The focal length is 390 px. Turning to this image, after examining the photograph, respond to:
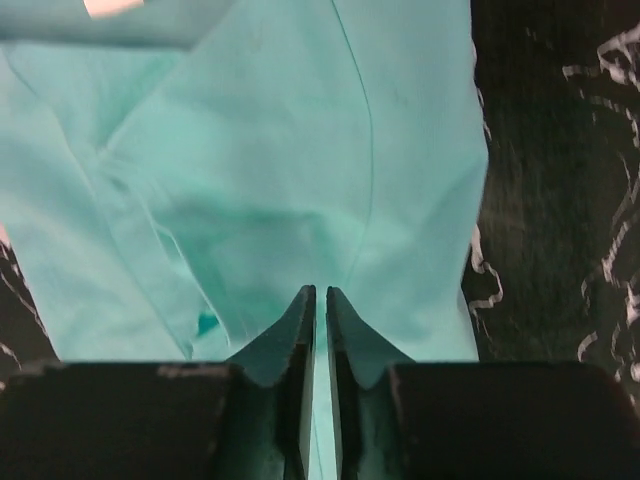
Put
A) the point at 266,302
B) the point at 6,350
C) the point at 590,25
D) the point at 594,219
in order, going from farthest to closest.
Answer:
the point at 6,350
the point at 266,302
the point at 594,219
the point at 590,25

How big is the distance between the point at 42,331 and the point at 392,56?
0.27 metres

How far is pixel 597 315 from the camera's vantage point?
7.43 inches

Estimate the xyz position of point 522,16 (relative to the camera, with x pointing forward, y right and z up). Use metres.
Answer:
(0.153, 0.078, 0.090)

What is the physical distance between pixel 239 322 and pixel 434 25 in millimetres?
170

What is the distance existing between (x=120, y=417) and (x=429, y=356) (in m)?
0.20

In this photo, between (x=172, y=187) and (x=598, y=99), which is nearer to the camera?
(x=598, y=99)

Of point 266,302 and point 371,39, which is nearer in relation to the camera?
point 371,39

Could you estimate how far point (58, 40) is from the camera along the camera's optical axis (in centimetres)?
17.6

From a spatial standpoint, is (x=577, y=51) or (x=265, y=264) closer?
(x=577, y=51)

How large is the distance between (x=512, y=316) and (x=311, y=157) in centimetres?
12.8

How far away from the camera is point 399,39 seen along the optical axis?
0.16m

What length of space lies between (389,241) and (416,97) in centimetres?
6.6

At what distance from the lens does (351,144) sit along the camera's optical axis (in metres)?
0.17

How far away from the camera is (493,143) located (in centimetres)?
17.1

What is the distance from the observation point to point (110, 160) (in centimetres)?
19.3

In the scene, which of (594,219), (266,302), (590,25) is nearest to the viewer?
(590,25)

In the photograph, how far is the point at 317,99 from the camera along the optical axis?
0.557ft

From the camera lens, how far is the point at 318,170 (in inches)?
7.08

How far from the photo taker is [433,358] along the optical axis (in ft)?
0.68

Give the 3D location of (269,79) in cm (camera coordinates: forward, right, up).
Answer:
(16.9, -2.4, 7.1)

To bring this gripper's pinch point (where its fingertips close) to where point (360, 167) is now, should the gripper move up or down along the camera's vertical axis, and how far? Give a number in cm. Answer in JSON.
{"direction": "up", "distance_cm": 5.4}

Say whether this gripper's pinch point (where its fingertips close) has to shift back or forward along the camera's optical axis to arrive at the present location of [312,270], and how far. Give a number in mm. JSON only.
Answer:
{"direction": "forward", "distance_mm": 53}

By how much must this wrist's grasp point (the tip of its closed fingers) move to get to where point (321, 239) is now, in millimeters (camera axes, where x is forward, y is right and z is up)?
(45, 1, 22)

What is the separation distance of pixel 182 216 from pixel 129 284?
59 mm

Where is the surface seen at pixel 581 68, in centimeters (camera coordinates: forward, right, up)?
(15.5, 10.3, 7.1)

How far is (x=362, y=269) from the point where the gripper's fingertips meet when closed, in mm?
52
